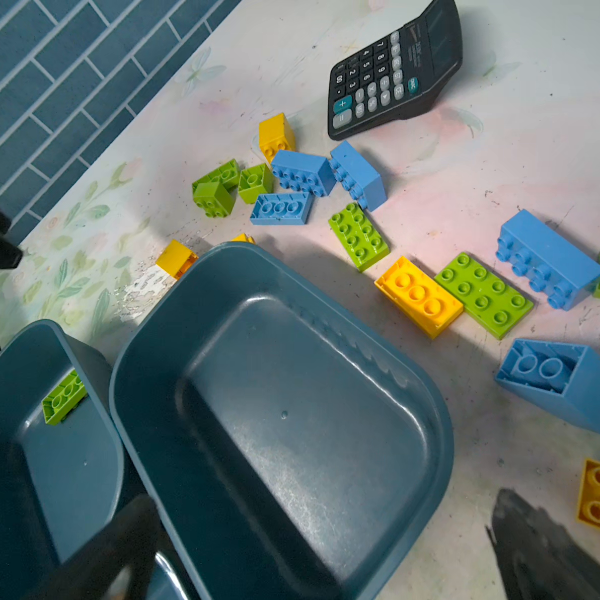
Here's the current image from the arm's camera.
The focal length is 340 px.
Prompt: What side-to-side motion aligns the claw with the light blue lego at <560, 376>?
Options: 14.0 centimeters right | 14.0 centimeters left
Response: 14.0 centimeters right

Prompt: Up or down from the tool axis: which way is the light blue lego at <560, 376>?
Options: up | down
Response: down

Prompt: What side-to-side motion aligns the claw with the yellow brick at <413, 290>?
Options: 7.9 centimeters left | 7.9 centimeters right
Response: 7.9 centimeters right

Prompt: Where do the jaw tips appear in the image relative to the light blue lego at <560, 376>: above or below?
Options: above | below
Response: below

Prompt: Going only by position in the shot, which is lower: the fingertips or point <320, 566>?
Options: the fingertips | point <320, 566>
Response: point <320, 566>

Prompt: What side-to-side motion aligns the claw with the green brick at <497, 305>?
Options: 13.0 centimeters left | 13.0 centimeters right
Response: 13.0 centimeters right

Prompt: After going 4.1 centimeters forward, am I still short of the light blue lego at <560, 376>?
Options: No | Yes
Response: Yes

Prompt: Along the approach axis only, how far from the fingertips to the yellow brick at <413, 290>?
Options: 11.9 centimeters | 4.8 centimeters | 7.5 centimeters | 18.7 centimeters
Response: 18.7 centimeters

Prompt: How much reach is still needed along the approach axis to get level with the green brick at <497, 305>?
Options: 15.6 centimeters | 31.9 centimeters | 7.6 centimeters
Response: 15.6 centimeters

